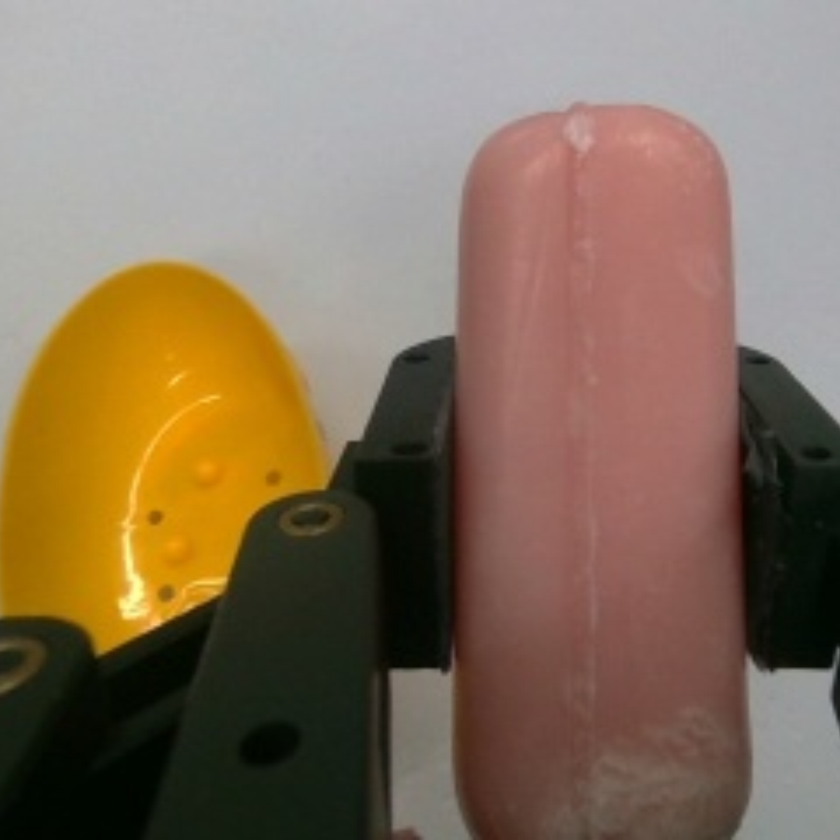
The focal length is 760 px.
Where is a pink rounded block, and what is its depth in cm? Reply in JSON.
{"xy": [600, 705], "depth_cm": 7.5}
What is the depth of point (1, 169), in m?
0.263
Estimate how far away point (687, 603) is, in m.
0.077
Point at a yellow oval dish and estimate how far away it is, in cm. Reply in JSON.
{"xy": [162, 435], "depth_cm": 20.0}
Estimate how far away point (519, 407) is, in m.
0.079
